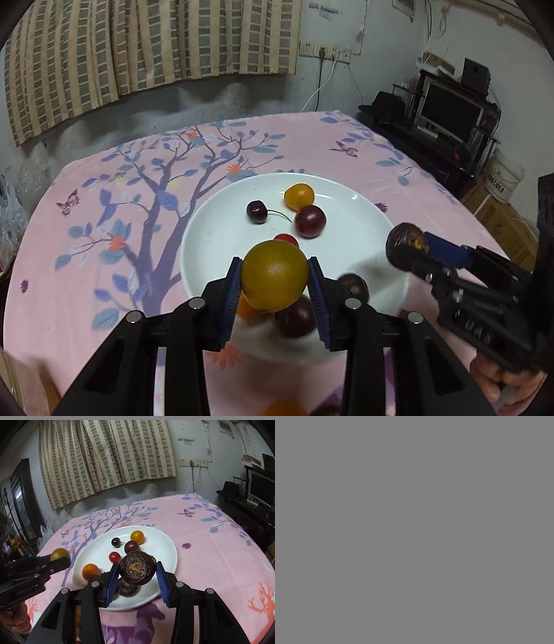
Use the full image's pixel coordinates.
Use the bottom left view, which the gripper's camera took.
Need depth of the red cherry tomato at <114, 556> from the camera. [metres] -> It's about 0.245 m away.
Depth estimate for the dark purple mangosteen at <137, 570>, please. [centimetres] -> 11.2 cm from the camera.
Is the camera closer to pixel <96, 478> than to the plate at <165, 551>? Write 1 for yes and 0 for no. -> 0
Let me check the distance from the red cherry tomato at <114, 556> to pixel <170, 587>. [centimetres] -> About 19.2 cm apart.
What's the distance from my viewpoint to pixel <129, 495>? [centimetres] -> Pixel <129, 495> sits about 102.5 cm away.
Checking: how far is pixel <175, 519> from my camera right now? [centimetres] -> Depth: 38.1 cm.
